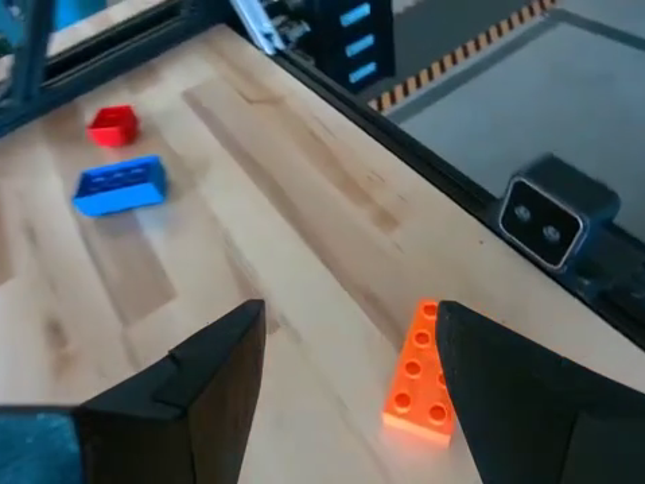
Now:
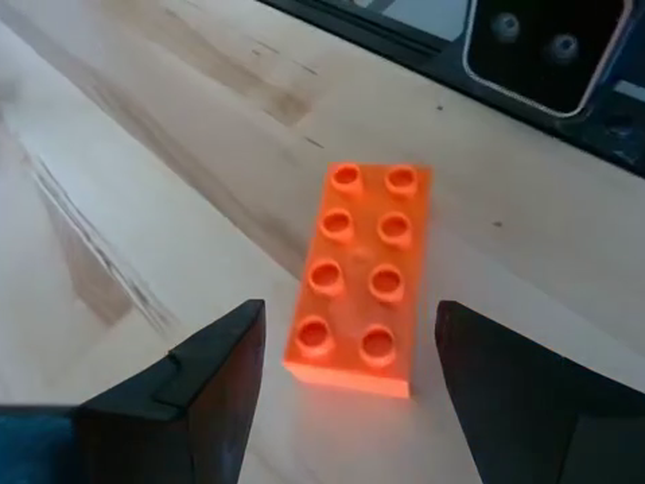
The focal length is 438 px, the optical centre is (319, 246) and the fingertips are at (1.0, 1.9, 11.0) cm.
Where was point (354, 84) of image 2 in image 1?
[431, 215]
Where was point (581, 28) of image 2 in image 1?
[561, 227]
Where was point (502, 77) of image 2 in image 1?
[520, 237]
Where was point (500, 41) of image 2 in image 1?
[519, 218]
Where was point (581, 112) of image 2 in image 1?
[560, 268]
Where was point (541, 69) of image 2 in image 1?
[541, 240]
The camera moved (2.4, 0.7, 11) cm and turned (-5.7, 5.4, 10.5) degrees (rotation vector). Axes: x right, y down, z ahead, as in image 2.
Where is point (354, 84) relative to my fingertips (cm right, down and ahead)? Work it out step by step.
Same point in image 1: (431, 215)
Lens distortion: small
With the camera's turn undone = (431, 215) rotated by (5.7, -5.4, -10.5) degrees = (378, 156)
Shift in y = 156 - 84 = 72 px
Pixels from centre = 156 - 246 = -90 px
Depth = (focal length * move down - pixels from centre * move ahead) / shift = (438 * 0.7 - (-90) * 11) / 72 = (306.6 - (-990)) / 72 = 1296.6 / 72 = 18.0 cm
Right of the camera = (x - centre x) * depth / focal length = (354 - 319) * 18.0 / 438 = 1.4 cm
Down from the camera = (y - centre y) * depth / focal length = (84 - 246) * 18.0 / 438 = -6.7 cm
From the fingertips = (right, down, depth) - fingertips = (1.4, -6.7, 18.0) - (1.0, 1.9, 11.0) = (0.4, -8.6, 7.0) cm
Would the fingertips close on that exact spot? no
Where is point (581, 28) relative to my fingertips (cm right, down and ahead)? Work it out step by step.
Same point in image 1: (561, 227)
Lens distortion: small
With the camera's turn undone = (561, 227) rotated by (5.7, -5.4, -10.5) degrees = (502, 146)
Shift in y = 146 - 28 = 118 px
Pixels from centre = 146 - 246 = -100 px
Depth = (focal length * move down - pixels from centre * move ahead) / shift = (438 * 0.7 - (-100) * 11) / 118 = (306.6 - (-1100)) / 118 = 1406.6 / 118 = 11.9 cm
Right of the camera = (x - centre x) * depth / focal length = (581 - 319) * 11.9 / 438 = 7.1 cm
Down from the camera = (y - centre y) * depth / focal length = (28 - 246) * 11.9 / 438 = -5.9 cm
From the fingertips = (right, down, depth) - fingertips = (7.1, -5.9, 11.9) - (1.0, 1.9, 11.0) = (6.1, -7.8, 0.9) cm
Would the fingertips close on that exact spot? no
